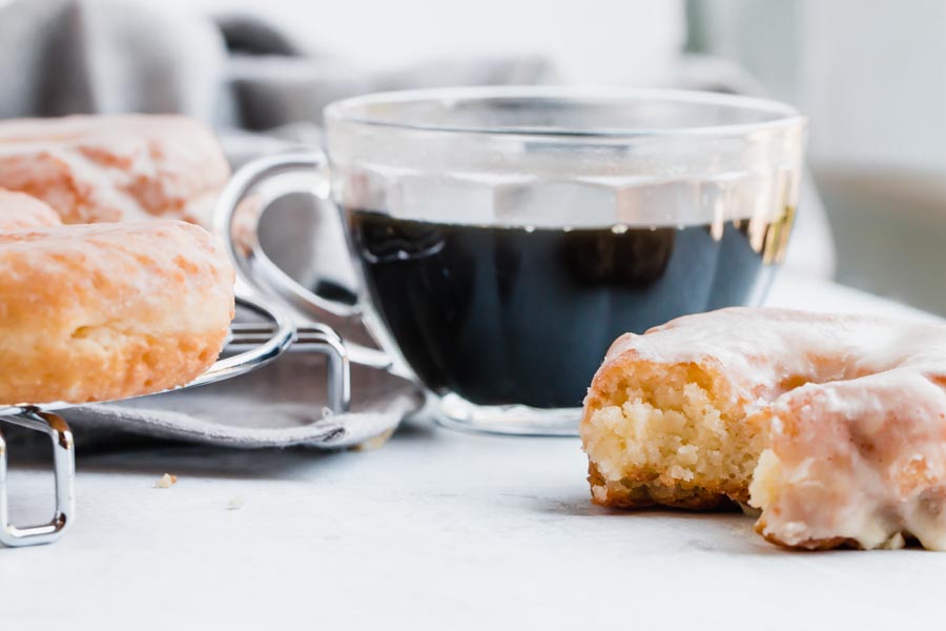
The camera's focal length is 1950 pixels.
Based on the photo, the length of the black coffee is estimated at 8.0 centimetres.
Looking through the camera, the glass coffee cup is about 37.5 centimetres away.
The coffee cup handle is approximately 2.4 centimetres in width.
